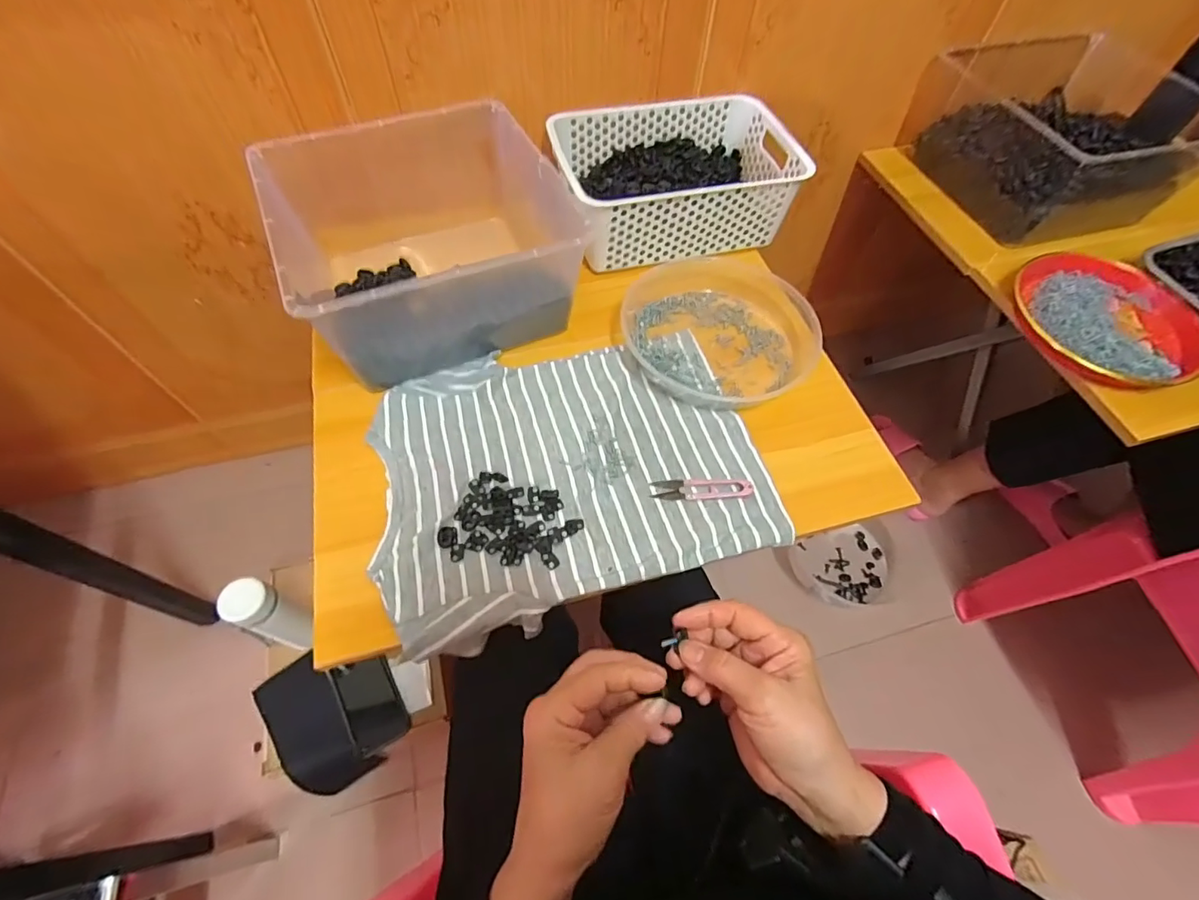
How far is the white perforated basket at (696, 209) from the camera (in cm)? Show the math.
Edges: (573, 192), (812, 158)
Real size ≈ 32.8 cm
Size in pixels = √((812 − 573)² + (192 − 158)²) = 241 px
Focal length ≈ 520 px
Distance from the camera = focal length × real size ÷ size in pixels = 520 × 32.8 ÷ 241 = 70.8 cm
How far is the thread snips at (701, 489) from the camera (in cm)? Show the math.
Edges: (651, 490), (753, 490)
Real size ≈ 10.3 cm
Size in pixels = 753 − 651 = 102 px
Distance from the camera = focal length × real size ÷ size in pixels = 520 × 10.3 ÷ 102 = 52.5 cm
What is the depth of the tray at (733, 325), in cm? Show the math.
Edges: (622, 332), (821, 332)
Real size ≈ 24.3 cm
Size in pixels = 821 − 622 = 199 px
Distance from the camera = focal length × real size ÷ size in pixels = 520 × 24.3 ÷ 199 = 63.5 cm
